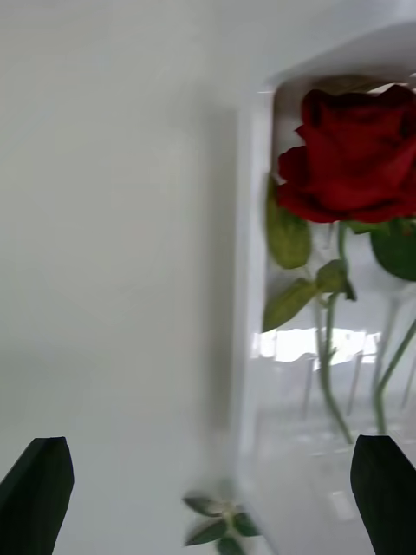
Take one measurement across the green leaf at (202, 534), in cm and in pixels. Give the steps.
Real size: about 4.8 cm
Endpoints: (186, 539), (226, 527)
Size in the image = sqrt((226 - 186)^2 + (539 - 527)^2) = 42 px
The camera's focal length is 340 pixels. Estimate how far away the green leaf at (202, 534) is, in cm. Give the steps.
Distance = focal length * real size / size in the image = 340 * 4.8 / 42 = 38.9 cm
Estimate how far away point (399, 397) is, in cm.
34.5
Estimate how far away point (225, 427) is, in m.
0.334
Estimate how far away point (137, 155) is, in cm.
23.2
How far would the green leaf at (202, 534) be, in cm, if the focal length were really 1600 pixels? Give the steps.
Distance = focal length * real size / size in the image = 1600 * 4.8 / 42 = 182.9 cm
